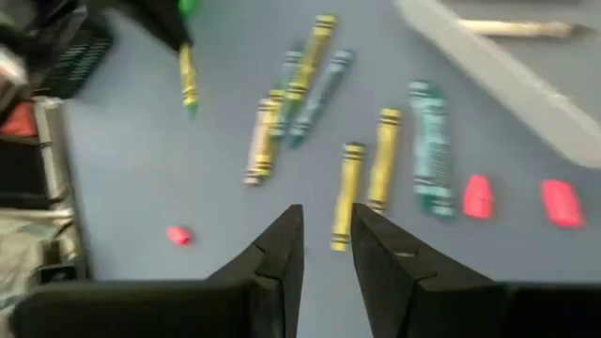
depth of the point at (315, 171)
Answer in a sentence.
Measured from the camera, the point at (315, 171) is 24.2 cm away.
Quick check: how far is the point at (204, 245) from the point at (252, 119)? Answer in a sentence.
The direct distance between the point at (204, 245) and the point at (252, 119) works out to 12.6 cm.
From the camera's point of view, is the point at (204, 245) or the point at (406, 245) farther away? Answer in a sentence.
Of the pair the point at (406, 245) and the point at (204, 245), the one farther out is the point at (204, 245).
